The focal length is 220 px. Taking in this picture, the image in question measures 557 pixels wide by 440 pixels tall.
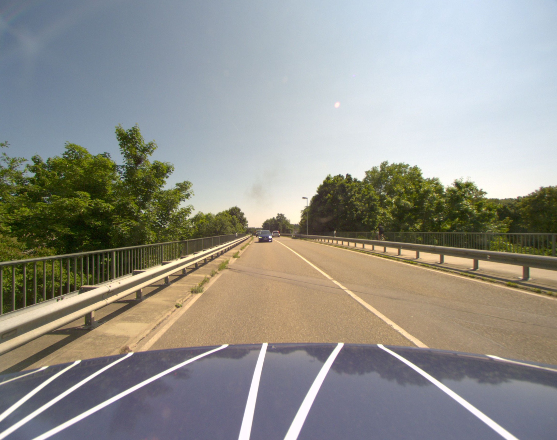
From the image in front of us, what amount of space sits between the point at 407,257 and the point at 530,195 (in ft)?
205

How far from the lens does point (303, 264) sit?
10068 mm

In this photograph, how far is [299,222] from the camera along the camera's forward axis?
59.4m

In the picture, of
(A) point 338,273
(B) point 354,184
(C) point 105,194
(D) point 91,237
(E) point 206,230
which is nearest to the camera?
(A) point 338,273

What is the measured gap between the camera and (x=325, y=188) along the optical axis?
134 feet

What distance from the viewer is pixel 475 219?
60.5 feet

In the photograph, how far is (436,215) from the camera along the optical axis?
23.6 meters

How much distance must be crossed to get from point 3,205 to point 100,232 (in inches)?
181

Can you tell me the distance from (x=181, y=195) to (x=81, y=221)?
485 cm

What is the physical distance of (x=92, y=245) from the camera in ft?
26.4

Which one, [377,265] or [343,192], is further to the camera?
[343,192]

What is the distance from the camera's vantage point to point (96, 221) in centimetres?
818

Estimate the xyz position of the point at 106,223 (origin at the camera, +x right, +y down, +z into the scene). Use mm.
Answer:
(-7232, 155, 8980)

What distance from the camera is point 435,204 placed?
21.0 metres

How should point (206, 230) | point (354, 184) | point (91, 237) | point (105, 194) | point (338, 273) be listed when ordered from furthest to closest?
point (206, 230), point (354, 184), point (105, 194), point (91, 237), point (338, 273)

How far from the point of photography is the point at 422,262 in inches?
373

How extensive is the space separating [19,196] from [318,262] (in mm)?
9475

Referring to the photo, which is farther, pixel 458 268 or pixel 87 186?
pixel 87 186

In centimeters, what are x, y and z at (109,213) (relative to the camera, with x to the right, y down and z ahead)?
(-679, -23, 857)

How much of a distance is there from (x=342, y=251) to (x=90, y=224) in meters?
13.0

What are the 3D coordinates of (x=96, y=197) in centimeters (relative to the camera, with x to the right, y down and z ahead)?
(-730, -91, 857)

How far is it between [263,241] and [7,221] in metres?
24.6
